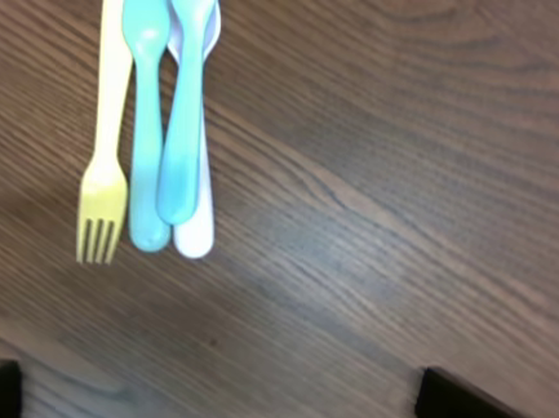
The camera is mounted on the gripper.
If the spoon @ (196, 231) were exchanged with the yellow fork @ (105, 191), would the spoon @ (196, 231) have to travel rightward in the camera's view?
(A) yes
(B) no
B
If every pixel's y is replaced by the image height minus y, which side of the spoon @ (196, 231) does the yellow fork @ (105, 191) land on, left or right?
(A) right
(B) left
B
